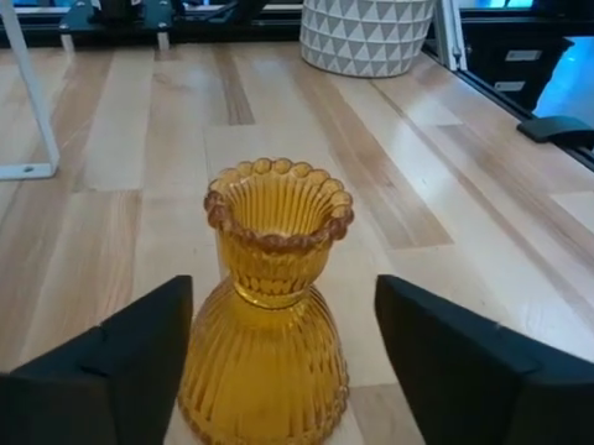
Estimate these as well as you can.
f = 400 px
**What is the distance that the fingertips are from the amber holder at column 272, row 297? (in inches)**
Around 0.2 inches to the amber holder at column 272, row 297.

